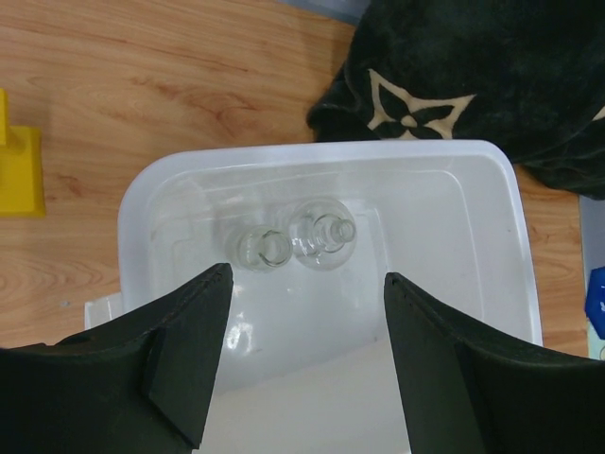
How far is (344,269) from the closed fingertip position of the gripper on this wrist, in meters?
0.310

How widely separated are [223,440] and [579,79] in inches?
18.73

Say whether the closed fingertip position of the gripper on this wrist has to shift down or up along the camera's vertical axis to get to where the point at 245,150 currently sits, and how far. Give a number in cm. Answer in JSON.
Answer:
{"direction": "up", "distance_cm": 6.7}

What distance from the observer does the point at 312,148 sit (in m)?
0.244

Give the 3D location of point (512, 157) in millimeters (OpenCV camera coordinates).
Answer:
(252, -90, 451)

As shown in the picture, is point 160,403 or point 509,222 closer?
point 160,403

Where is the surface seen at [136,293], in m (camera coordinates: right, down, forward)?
(-0.089, 0.033, 0.191)

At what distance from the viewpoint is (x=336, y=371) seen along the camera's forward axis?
17.26 inches

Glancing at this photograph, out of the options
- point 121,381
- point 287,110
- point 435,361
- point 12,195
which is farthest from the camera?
point 287,110

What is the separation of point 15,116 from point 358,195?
347mm

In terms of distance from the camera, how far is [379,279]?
476 mm

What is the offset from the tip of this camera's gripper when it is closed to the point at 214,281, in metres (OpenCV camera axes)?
(-0.031, -0.001, -0.023)

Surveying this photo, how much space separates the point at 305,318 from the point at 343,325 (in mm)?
52

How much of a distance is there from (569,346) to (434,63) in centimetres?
57.7

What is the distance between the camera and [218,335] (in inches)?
5.24

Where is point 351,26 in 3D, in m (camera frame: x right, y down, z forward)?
(0.057, -0.271, 0.488)

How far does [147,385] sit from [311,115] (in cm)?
40.2

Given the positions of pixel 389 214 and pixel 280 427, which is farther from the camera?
pixel 389 214

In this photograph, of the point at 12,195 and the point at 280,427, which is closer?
the point at 12,195

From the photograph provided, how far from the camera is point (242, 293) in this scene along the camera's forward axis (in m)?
0.396

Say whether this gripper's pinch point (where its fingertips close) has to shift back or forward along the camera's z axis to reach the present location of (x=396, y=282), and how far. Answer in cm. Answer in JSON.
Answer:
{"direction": "back", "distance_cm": 1.9}

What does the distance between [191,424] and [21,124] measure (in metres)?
0.342

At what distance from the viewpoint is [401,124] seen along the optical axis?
44.8cm

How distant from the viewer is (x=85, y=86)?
1.131ft

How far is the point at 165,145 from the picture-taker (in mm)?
373

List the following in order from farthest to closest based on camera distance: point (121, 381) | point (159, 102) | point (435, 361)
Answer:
point (159, 102) > point (435, 361) > point (121, 381)

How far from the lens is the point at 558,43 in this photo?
0.310m
